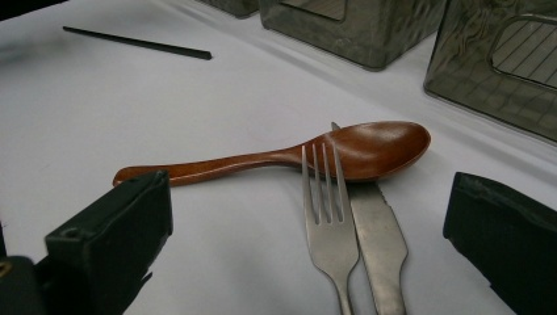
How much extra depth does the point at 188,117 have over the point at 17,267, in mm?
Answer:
It's 166 millimeters farther away.
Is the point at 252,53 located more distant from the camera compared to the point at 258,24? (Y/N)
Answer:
N
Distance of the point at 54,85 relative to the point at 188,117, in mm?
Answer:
That's roughly 167 millimeters.
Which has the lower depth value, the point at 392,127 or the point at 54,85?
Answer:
The point at 392,127, by the look of it.
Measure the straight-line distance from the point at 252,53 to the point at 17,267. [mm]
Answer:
The distance is about 250 millimeters.
